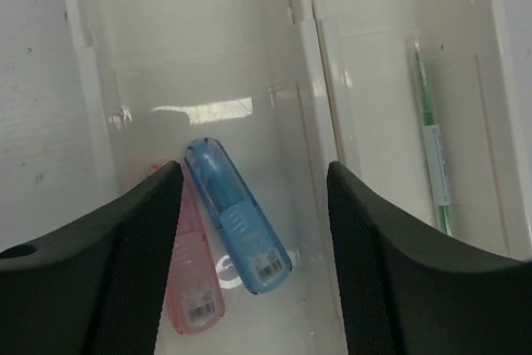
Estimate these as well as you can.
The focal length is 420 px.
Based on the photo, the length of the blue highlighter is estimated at 9 cm.
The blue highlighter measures 2 cm across.
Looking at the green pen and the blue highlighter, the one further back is the green pen.
